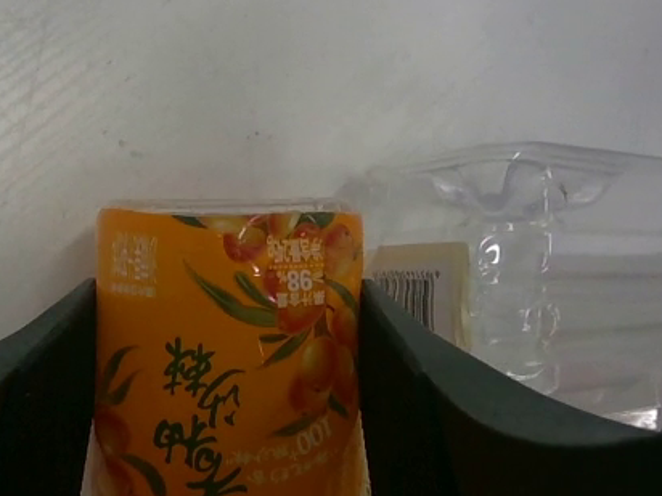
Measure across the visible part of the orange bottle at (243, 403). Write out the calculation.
Physical span ≈ 5.2 cm
Edges: (97, 402), (357, 404)
Span in the image = √((357 - 97)² + (404 - 402)²) = 260 px
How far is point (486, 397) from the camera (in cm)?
7.8
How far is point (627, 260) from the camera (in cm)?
28.3
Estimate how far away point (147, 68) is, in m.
0.183
